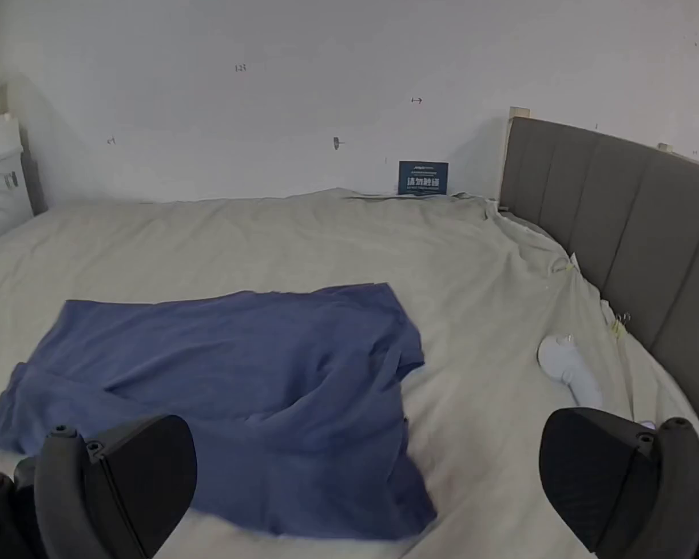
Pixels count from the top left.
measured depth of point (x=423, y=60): 88.7 cm.
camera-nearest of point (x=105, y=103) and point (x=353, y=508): Point (x=353, y=508).
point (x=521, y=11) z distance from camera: 74.4 cm.
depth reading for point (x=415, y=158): 106.2 cm.
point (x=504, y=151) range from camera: 100.3 cm.
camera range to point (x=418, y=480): 27.8 cm.
